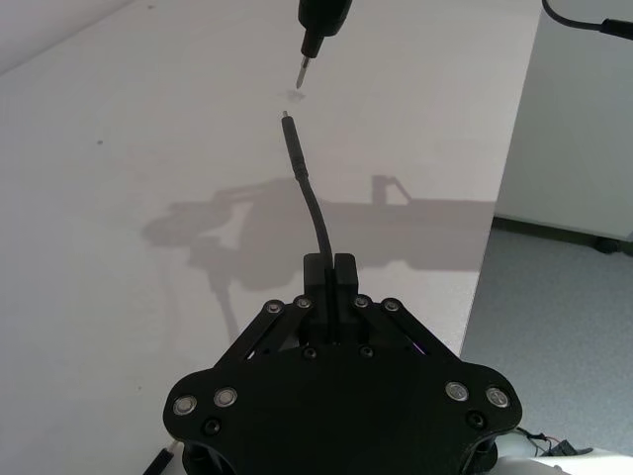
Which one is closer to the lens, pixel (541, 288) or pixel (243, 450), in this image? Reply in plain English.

It's pixel (243, 450).

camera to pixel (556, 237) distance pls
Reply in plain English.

118.1 cm or so.

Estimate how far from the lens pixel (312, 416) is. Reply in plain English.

It's about 10.1 cm away.

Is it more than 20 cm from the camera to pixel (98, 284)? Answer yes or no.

yes

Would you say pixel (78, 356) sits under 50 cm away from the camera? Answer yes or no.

yes

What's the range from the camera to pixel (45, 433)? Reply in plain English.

Roughly 23.2 cm from the viewpoint.

